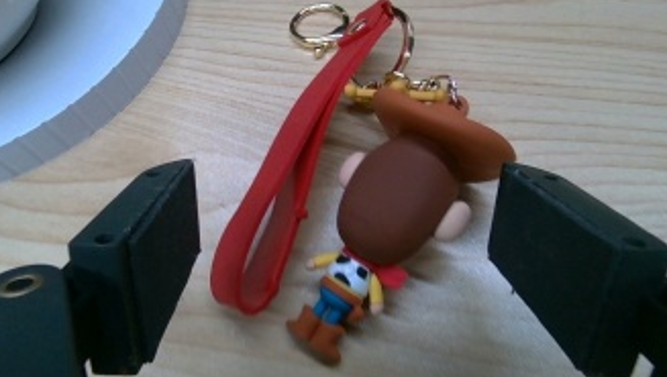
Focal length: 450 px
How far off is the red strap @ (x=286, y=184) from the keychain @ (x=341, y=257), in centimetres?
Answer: I get 2.8 cm.
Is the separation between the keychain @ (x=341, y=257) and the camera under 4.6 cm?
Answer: Nope
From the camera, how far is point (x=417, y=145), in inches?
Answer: 4.4 in, roughly.
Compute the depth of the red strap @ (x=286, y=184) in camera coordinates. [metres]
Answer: About 0.127 m from the camera.
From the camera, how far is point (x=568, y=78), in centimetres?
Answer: Depth: 15.1 cm.
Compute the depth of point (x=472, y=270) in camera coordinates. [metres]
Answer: Point (x=472, y=270) sits about 0.123 m away.
